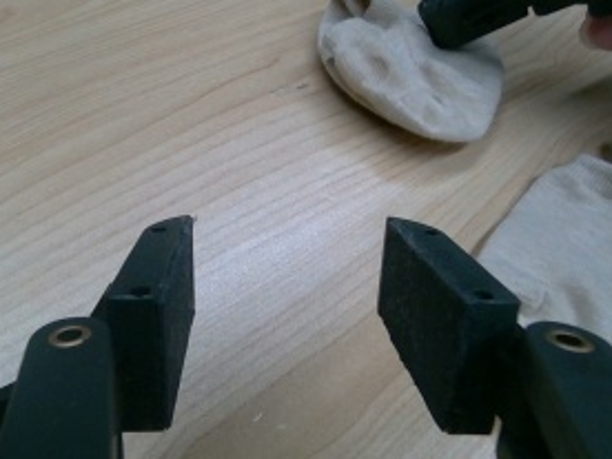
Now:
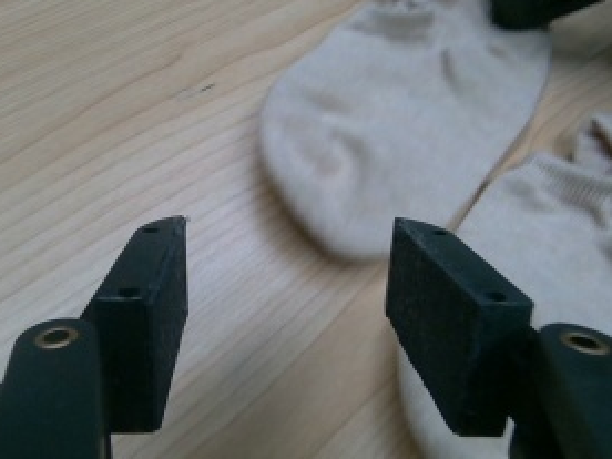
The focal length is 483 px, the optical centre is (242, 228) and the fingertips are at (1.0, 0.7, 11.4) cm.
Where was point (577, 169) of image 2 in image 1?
out of view
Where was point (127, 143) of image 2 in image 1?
[238, 125]
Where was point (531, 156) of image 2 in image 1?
[575, 156]
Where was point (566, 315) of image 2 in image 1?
[602, 284]
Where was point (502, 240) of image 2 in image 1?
[548, 222]
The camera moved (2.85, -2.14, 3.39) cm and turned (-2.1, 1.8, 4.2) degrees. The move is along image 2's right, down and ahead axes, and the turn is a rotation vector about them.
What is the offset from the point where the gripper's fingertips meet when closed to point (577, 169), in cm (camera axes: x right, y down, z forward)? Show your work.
Match in image 1: out of view, so can't triangulate
Estimated depth ≈ 16.0 cm
Right of the camera = (x − centre x) × depth / focal length = (577 − 242) × 16.0 / 483 = 11.1 cm
Down from the camera = (y − centre y) × depth / focal length = (169 − 228) × 16.0 / 483 = -2.0 cm
Offset = (right, down, depth) − fingertips = (11.1, -2.0, 16.0) − (1.0, 0.7, 11.4) = (10.1, -2.7, 4.6) cm
Is that point where the fingertips would close? no
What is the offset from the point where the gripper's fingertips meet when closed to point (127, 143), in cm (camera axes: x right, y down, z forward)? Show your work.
Match in image 1: (238, 125)
Lens distortion: small
With the camera's turn undone = (238, 125) rotated by (2.1, -1.8, -4.2) degrees = (214, 107)
Disparity in x = 214 − 127 = 87 px
Pixels from centre = 214 − 242 = -28 px
Depth = (focal length × move right − pixels from centre × move ahead) / disparity = (483 × 2.85 − (-28) × 3.39) / 87 = (1376.55 − (-94.92)) / 87 = 1471.47 / 87 = 16.9 cm
Right of the camera = (x − centre x) × depth / focal length = (127 − 242) × 16.9 / 483 = -4.0 cm
Down from the camera = (y − centre y) × depth / focal length = (143 − 228) × 16.9 / 483 = -3.0 cm
Offset = (right, down, depth) − fingertips = (-4.0, -3.0, 16.9) − (1.0, 0.7, 11.4) = (-5.0, -3.7, 5.5) cm
Is that point where the fingertips would close? no
